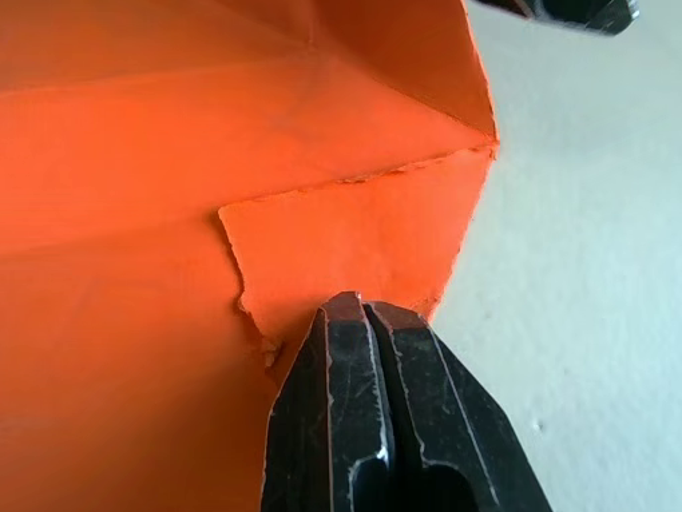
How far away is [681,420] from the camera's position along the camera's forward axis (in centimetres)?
11.1

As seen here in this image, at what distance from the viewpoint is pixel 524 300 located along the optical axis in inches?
4.68

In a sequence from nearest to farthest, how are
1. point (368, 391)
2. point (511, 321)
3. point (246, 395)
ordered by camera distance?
point (368, 391) → point (246, 395) → point (511, 321)

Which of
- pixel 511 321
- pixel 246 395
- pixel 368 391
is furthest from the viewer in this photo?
pixel 511 321

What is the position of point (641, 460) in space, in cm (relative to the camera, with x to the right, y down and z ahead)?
(6.0, 4.1, 10.5)

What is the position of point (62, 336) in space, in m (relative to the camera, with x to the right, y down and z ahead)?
(-0.052, 0.015, 0.095)

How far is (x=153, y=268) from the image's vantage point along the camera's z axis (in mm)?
104

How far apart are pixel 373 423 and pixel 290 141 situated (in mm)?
80

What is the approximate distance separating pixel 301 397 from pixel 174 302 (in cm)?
4.4

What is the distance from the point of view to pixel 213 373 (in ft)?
0.314

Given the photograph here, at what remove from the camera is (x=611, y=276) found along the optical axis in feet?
0.417

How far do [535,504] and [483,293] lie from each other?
0.211 ft

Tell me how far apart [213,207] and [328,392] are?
2.37 inches

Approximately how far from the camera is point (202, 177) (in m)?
0.115

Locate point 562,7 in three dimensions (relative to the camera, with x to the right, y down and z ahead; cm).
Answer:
(4.4, -4.9, 10.3)

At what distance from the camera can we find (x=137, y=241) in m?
0.107

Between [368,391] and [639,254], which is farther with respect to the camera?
[639,254]

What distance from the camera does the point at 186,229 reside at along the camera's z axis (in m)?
0.109

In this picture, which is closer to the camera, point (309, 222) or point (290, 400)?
point (290, 400)

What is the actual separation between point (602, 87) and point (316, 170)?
0.327 ft

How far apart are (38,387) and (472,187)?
0.336ft

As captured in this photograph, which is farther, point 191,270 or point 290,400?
point 191,270

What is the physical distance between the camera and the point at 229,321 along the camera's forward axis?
10.1 cm
